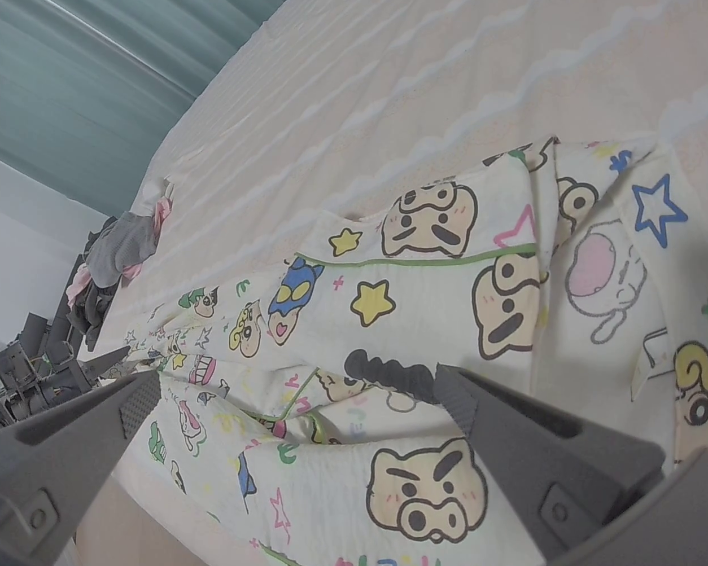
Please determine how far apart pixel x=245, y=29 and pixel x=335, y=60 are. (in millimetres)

about 1280mm

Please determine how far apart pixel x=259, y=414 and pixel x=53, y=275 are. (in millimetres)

about 2741mm

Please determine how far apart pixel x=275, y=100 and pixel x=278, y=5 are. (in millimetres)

about 1166mm

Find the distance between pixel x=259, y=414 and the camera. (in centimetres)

about 18.7cm

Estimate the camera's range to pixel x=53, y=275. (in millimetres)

about 1607mm

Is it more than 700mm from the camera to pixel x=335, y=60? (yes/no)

no

